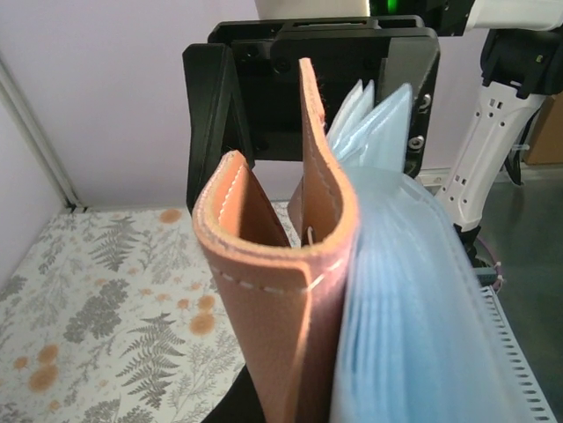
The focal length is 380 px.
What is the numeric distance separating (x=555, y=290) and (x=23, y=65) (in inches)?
40.15

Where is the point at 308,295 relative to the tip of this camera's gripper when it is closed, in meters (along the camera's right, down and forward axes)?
(-0.003, -0.022, -0.042)

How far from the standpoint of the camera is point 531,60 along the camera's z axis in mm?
398

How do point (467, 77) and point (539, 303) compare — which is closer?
point (539, 303)

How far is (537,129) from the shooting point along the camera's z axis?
78.8 centimetres

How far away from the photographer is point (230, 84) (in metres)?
0.17

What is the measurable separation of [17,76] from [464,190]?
81.4 cm

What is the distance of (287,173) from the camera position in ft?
2.82

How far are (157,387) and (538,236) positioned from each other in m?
0.71

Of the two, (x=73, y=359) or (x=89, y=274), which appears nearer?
(x=73, y=359)

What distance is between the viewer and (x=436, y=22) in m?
0.24

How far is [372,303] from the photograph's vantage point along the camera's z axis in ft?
0.19

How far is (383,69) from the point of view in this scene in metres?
0.15

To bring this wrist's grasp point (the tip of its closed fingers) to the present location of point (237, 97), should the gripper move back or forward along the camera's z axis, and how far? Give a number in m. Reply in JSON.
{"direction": "forward", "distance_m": 0.083}

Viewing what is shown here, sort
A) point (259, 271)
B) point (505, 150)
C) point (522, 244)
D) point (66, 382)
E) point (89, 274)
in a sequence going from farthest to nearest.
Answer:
point (89, 274)
point (522, 244)
point (66, 382)
point (505, 150)
point (259, 271)

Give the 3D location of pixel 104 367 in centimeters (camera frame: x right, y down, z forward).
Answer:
(-26.5, 23.4, 58.1)

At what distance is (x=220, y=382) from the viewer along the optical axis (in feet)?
1.79

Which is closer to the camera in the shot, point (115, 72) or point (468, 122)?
point (115, 72)

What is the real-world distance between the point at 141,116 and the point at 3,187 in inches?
11.16

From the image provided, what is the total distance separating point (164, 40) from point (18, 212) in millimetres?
442

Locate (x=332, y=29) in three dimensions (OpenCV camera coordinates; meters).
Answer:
(0.023, -0.080, 0.166)

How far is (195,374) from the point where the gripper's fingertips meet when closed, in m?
0.53

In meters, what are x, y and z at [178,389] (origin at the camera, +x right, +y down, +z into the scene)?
(-0.146, 0.252, 0.547)

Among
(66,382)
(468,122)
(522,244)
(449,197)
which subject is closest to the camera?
(449,197)

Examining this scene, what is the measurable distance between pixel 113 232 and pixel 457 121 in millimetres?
763

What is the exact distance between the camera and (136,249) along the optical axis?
76.3 cm

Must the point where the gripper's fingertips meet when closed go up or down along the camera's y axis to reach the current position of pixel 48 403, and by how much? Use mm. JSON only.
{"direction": "down", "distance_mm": 235}
